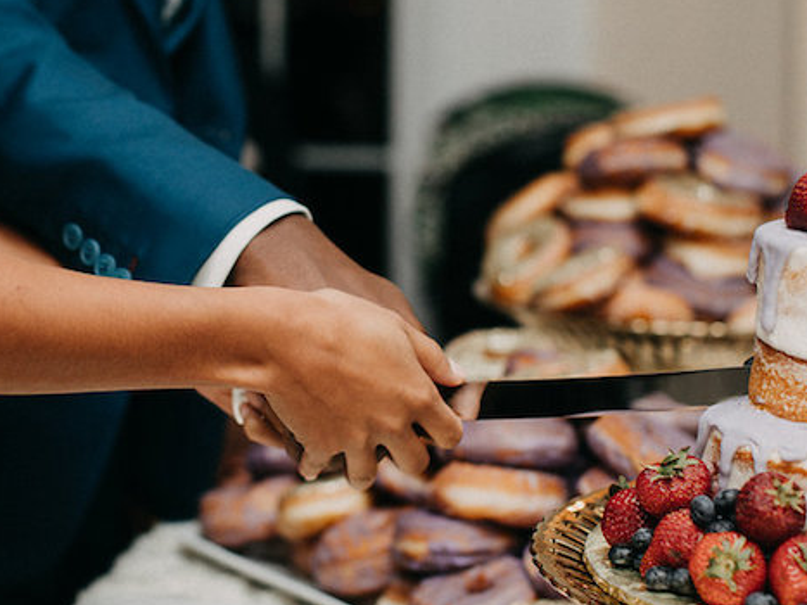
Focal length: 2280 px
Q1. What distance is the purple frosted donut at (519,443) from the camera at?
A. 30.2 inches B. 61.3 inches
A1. B. 61.3 inches

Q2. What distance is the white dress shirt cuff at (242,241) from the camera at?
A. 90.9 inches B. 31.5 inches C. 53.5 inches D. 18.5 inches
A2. C. 53.5 inches

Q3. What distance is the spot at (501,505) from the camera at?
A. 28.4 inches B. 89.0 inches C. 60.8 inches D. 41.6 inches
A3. C. 60.8 inches

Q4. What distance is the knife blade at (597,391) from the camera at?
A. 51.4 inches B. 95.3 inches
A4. A. 51.4 inches

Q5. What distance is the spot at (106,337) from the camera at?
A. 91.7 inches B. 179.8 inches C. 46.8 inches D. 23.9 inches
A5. C. 46.8 inches

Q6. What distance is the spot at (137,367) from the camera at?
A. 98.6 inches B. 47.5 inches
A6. B. 47.5 inches

